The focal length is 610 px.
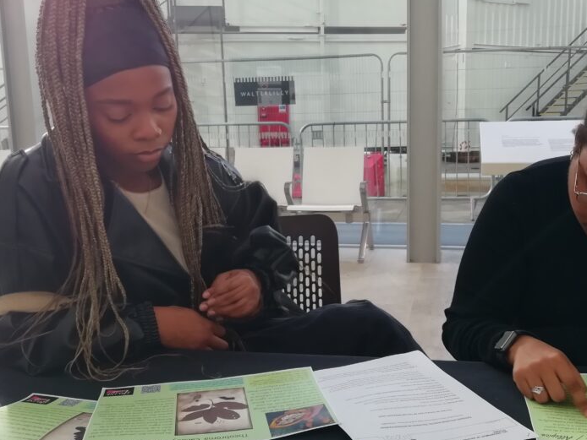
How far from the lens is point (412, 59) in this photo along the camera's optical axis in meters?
3.93

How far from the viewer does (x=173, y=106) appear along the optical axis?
1.16 m

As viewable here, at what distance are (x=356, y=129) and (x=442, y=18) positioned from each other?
104 cm

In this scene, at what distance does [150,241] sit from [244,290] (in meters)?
0.20

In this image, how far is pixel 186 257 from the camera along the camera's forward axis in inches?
47.4

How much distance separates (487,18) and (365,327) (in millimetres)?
3453

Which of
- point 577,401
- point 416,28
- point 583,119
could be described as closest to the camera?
point 577,401

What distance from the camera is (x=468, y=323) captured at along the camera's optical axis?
44.4 inches

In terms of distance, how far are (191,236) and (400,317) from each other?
1990mm

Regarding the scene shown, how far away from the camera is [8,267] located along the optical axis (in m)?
1.06

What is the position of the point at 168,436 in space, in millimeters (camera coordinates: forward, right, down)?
(771, -157, 273)

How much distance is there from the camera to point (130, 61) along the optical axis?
3.56ft

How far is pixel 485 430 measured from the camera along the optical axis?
74 cm

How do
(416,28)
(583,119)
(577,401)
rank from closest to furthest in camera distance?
(577,401), (583,119), (416,28)

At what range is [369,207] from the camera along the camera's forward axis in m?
4.55

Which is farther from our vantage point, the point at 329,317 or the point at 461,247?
the point at 461,247

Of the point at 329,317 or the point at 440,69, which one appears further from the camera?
the point at 440,69

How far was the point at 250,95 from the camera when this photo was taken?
4.58 metres

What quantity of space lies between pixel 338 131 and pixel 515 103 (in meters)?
1.29

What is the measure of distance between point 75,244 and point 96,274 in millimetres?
67

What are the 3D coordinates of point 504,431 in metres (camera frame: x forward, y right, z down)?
(0.74, 0.26, 0.26)

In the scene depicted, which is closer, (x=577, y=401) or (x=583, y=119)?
(x=577, y=401)

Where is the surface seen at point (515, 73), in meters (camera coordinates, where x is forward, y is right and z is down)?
(4.10, 1.53, -1.01)
